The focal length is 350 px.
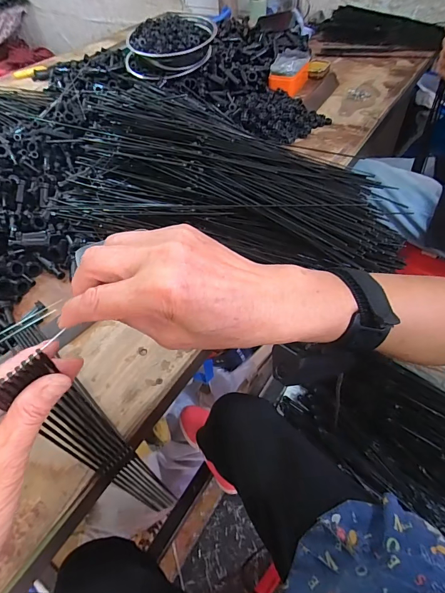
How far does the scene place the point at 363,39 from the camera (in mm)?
1196

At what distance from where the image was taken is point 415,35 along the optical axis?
116.0cm

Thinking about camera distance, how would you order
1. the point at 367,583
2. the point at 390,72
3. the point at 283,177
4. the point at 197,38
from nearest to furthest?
1. the point at 367,583
2. the point at 283,177
3. the point at 197,38
4. the point at 390,72

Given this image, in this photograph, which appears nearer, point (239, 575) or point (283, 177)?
point (283, 177)

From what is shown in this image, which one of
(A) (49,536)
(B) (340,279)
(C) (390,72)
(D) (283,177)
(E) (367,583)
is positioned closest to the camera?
(B) (340,279)

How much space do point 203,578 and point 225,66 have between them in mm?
1319

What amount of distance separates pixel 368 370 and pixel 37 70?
4.758 ft

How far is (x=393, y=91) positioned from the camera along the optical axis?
0.96m

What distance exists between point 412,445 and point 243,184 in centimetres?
86.7

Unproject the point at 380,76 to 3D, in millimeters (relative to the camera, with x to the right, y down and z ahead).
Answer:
(461, -644, 1017)

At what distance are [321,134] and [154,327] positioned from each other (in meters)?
0.77

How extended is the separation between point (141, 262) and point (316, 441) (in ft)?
3.29

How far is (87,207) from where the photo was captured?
1.983 feet

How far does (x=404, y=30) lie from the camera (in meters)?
1.18

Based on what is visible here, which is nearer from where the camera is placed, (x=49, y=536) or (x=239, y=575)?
(x=49, y=536)

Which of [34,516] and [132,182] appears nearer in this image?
[34,516]

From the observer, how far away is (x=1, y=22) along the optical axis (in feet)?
6.71

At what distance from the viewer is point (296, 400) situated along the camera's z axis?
3.836 ft

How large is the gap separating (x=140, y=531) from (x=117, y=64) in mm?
1362

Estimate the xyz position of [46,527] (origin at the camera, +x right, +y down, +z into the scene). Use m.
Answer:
(-0.171, 0.224, 0.340)

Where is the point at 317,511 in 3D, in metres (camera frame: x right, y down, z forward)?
(0.124, 0.280, 0.454)

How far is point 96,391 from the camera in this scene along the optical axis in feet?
1.41

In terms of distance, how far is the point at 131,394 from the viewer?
1.390ft
